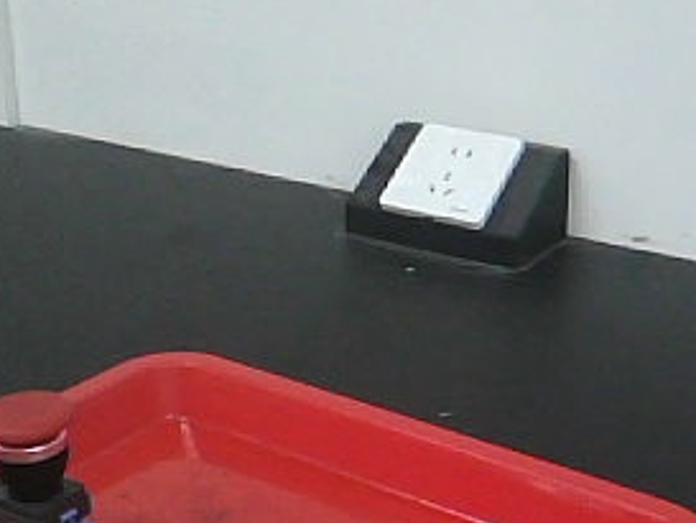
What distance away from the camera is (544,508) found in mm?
555

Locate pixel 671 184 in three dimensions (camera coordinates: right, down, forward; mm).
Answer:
(233, -55, 901)

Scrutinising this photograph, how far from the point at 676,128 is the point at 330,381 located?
0.34m

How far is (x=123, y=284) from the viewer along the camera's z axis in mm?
865

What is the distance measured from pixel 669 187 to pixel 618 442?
0.31m

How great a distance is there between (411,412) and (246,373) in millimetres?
95

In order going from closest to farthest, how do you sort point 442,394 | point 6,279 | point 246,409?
point 246,409, point 442,394, point 6,279

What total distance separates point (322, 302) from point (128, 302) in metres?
0.12

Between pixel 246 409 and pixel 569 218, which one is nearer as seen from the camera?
pixel 246 409

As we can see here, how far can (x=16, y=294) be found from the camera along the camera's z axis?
0.85m

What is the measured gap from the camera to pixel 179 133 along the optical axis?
1.14 m

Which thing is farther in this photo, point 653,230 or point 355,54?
point 355,54

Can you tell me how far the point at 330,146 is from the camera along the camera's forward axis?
1.06m

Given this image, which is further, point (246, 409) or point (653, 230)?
point (653, 230)

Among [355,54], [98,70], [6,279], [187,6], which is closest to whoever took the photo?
[6,279]

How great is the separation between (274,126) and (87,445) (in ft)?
1.63

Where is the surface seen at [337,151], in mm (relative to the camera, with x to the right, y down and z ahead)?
(-9, -91, 1055)

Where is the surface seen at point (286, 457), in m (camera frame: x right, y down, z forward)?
(-0.031, 0.099, 0.633)

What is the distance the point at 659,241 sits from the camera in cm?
92.0

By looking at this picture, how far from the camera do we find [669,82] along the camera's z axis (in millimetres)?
878

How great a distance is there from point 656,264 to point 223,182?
1.239ft

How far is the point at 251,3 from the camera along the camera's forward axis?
1053 mm

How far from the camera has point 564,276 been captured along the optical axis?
87.8 cm
